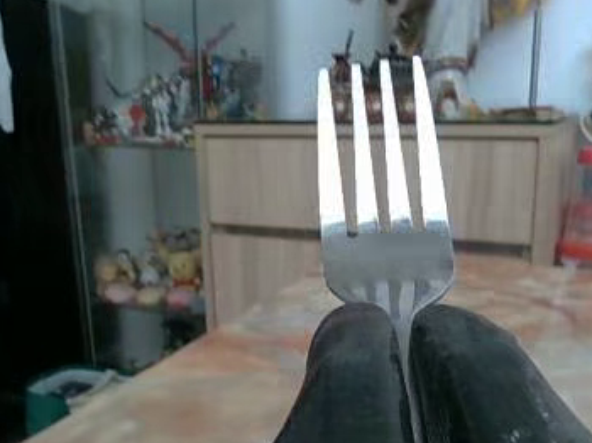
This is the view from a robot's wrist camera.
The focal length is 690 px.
From where the picture was taken, the fork located at 388,256 is about 12.0 cm away.
Weighing the spot at pixel 210,183 against the spot at pixel 312,359 for camera distance, the nearer is the spot at pixel 312,359.
The camera's distance to the spot at pixel 366,141 comes out to 15.6 cm.
The camera sees the spot at pixel 508,286 at a depth of 74.2 cm.
